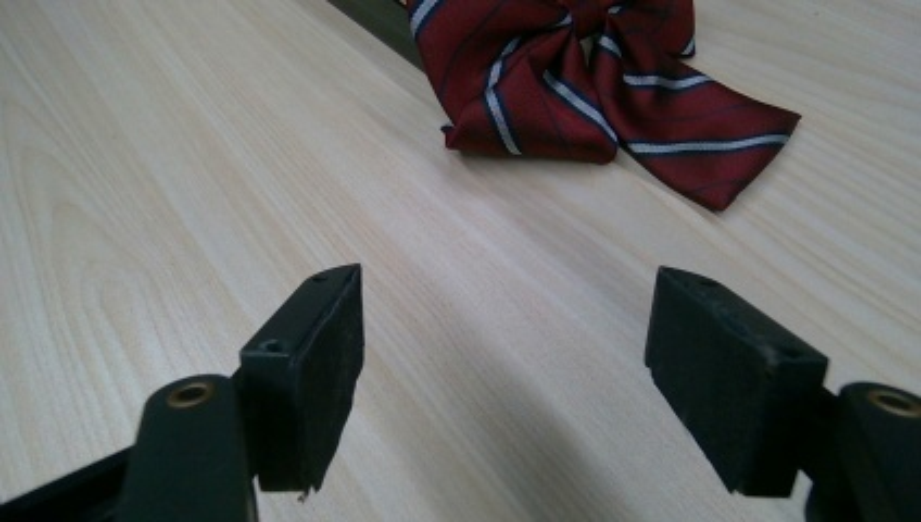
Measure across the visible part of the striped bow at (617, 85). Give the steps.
Physical size ≈ 15.0 cm
Endpoints: (416, 37), (794, 127)
Size in the image = sqrt((794 - 416)^2 + (127 - 37)^2) = 389 px
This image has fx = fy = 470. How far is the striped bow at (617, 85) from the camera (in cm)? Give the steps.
Distance from the camera = focal length * physical size / size in the image = 470 * 15.0 / 389 = 18.1 cm
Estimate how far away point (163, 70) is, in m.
0.23
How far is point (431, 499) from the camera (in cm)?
13.8
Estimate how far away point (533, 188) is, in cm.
18.6
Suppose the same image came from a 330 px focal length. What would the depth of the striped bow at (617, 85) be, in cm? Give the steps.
Distance from the camera = focal length * physical size / size in the image = 330 * 15.0 / 389 = 12.7 cm
